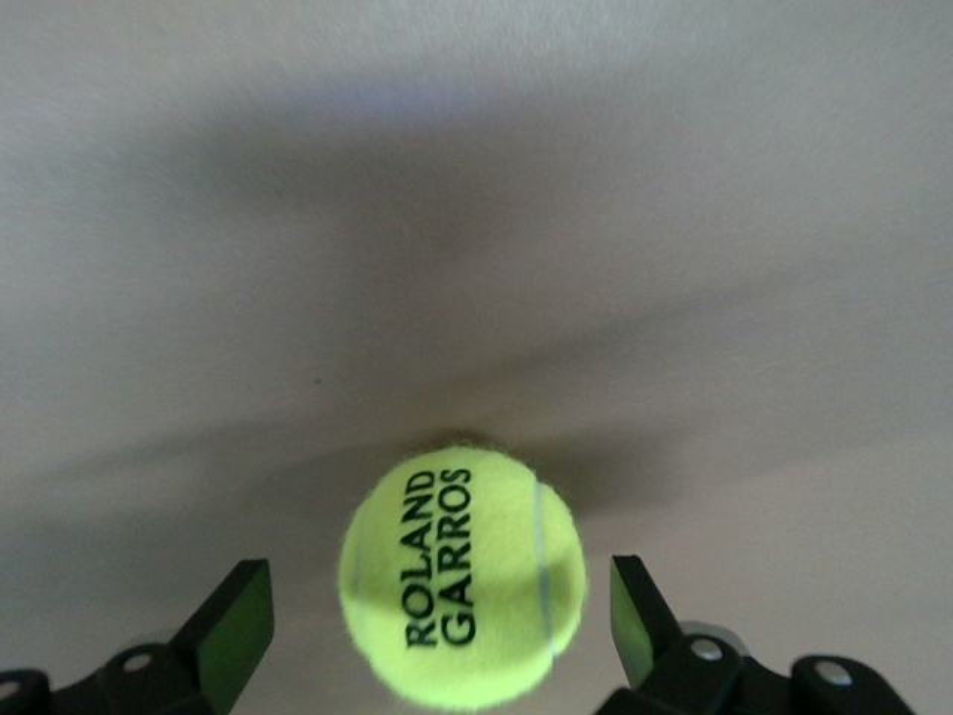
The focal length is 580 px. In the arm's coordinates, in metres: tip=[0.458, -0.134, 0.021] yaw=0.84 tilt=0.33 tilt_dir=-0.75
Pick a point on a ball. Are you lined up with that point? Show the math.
Ball: pixel (462, 572)
Where the gripper would land: (442, 569)
Gap right in the image ≈ 0.007 m
Gap up in the image ≈ 0.019 m
Image right, in the arm's axes = (cos(yaw), sin(yaw)) = (cos(0.84), sin(0.84)) = (0.667, 0.745)
Image up, in the arm's axes = (-sin(yaw), cos(yaw)) = (-0.745, 0.667)
Move = gap right * image right + gap up * image up = 0.007 * (0.667, 0.745) + 0.019 * (-0.745, 0.667) = (-0.009, 0.018) m
Goal = tip + move = (0.458, -0.134) + (-0.009, 0.018) = (0.449, -0.116) m
Distance to move = sqrt((-0.009)^2 + 0.018^2) = 0.02012 m
Lined up (within 0.02 m)? 0.02012 >= 0.02, so no
